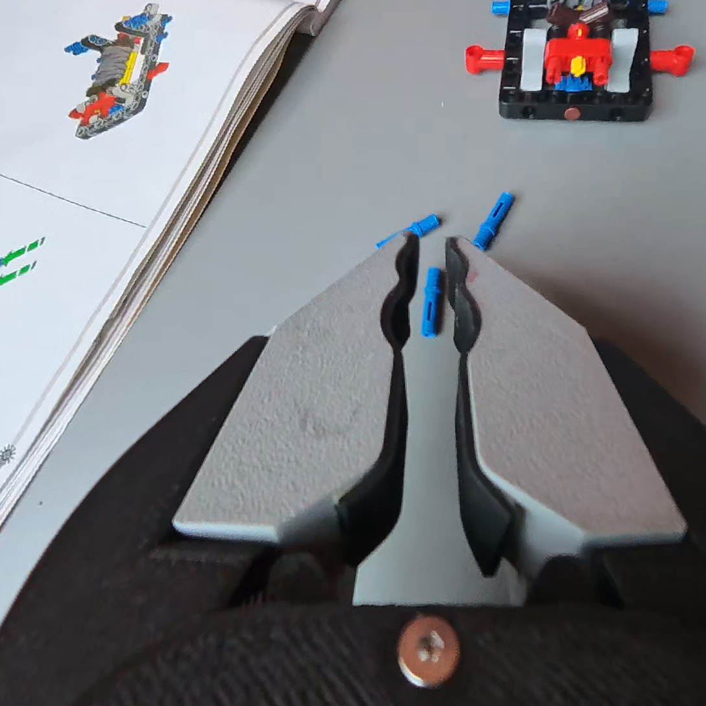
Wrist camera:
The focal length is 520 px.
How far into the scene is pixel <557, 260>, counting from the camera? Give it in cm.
In this image, the depth of pixel <557, 260> is roughly 16.7cm.

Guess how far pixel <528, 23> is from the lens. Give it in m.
The estimated depth of pixel <528, 23> from the camera is 0.197m.

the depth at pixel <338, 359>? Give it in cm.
Relative to the camera, pixel <338, 359> sits at a depth of 9.3cm.

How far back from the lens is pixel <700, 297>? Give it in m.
From where the picture was taken, pixel <700, 297> is about 0.150m away.

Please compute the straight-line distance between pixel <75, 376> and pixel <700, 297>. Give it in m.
As the crow flies, pixel <75, 376> to pixel <700, 297> is 0.212m.

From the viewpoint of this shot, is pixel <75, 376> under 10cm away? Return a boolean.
False

